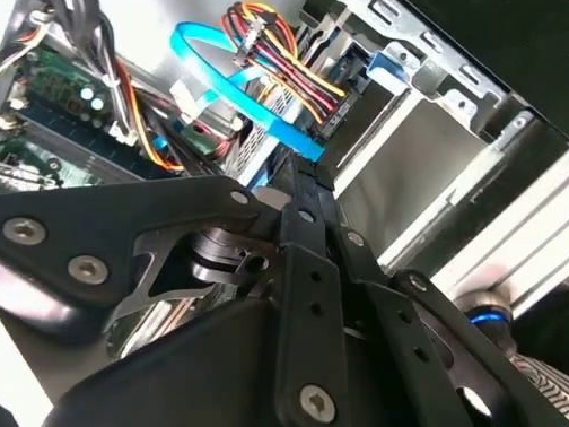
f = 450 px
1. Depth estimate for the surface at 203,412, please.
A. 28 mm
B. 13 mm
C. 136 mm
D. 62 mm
D.
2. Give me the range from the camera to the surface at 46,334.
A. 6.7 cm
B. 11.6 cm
A.
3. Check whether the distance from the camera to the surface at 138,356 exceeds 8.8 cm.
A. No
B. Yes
A.
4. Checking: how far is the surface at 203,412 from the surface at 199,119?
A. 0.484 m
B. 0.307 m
B.
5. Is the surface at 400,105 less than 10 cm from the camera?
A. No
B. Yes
A.
